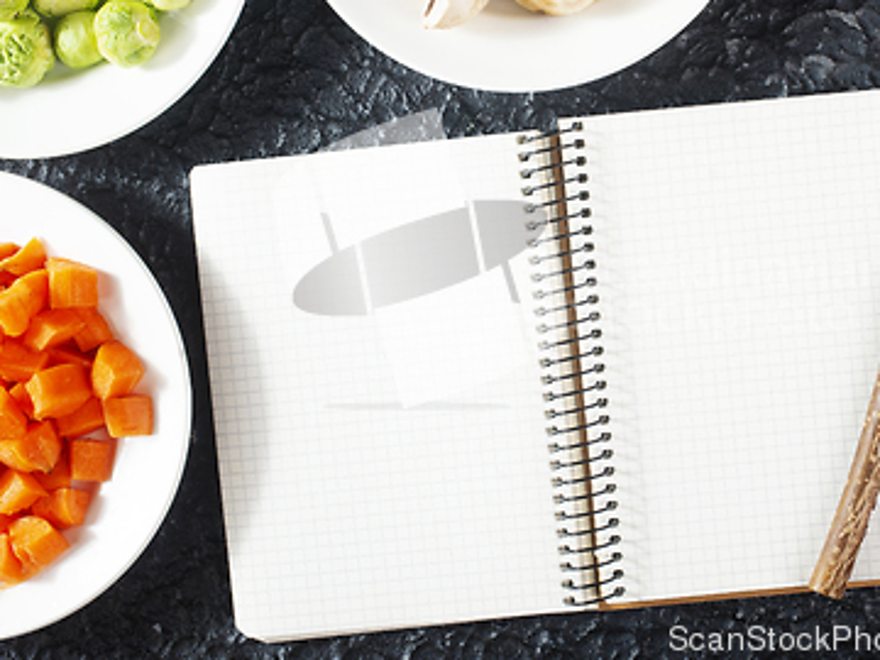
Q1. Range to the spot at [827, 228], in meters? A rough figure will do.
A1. 0.56 meters

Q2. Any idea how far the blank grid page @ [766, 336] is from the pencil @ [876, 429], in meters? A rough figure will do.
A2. 0.06 meters

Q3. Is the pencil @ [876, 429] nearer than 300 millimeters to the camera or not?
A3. No

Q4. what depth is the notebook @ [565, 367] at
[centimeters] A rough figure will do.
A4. 56 centimeters

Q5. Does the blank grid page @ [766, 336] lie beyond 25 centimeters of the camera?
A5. Yes

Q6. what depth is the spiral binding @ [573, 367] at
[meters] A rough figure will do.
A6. 0.56 meters

